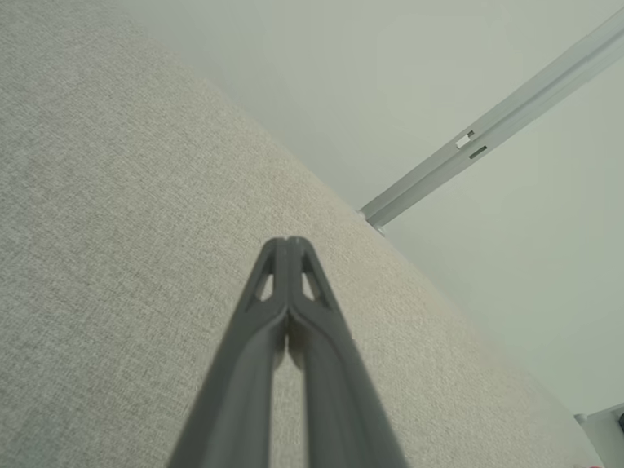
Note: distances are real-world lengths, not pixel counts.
Distance from the point at (411,107) to the point at (584,302)? Roughly is fine. Tell me briefly.

Just about 65 cm.

hey which is further back, the point at (599,398) or the point at (404,408)
Answer in a sentence.

It would be the point at (599,398).

Is the point at (39,78) nearer to the camera than the point at (584,302), or the other way round? Answer in a sentence.

I'd say the point at (39,78).

how far is the point at (404,408) from the point at (39,78) in real life
Roughly is fine. Tell me briefly.

~33 cm

